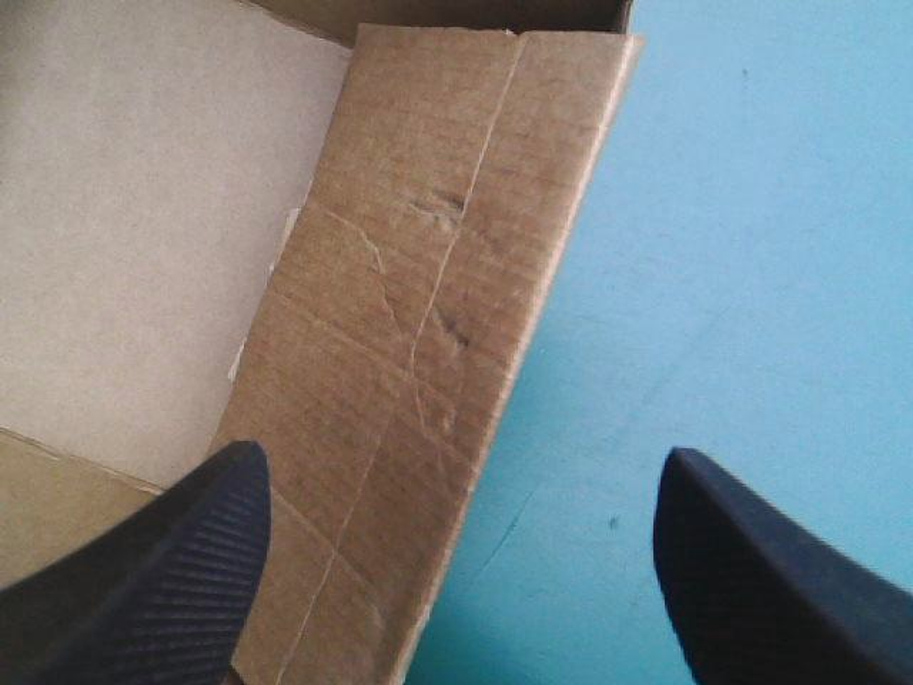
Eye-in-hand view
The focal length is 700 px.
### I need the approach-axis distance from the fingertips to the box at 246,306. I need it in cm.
~13.8 cm

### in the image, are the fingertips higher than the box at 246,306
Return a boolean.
False

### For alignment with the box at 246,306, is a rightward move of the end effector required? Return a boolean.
False

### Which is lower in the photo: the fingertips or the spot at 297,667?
The spot at 297,667

